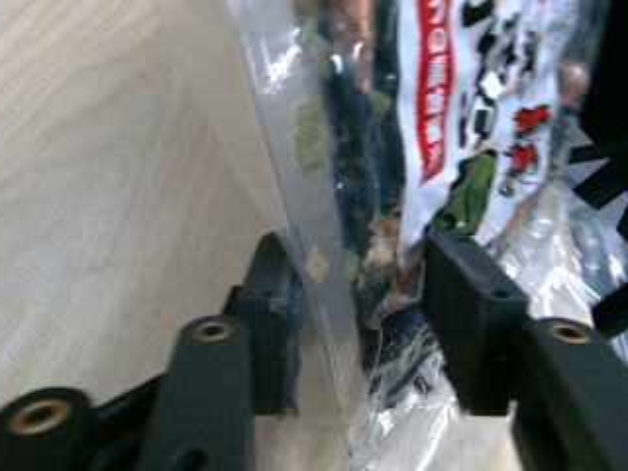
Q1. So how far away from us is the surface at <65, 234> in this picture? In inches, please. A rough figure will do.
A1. around 6 inches

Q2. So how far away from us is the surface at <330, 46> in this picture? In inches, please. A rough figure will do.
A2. around 3 inches

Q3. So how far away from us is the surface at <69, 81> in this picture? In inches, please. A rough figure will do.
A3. around 7 inches

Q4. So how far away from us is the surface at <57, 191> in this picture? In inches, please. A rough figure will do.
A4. around 6 inches

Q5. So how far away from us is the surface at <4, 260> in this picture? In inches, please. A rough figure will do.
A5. around 5 inches

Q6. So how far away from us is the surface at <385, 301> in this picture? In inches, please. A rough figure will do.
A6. around 4 inches

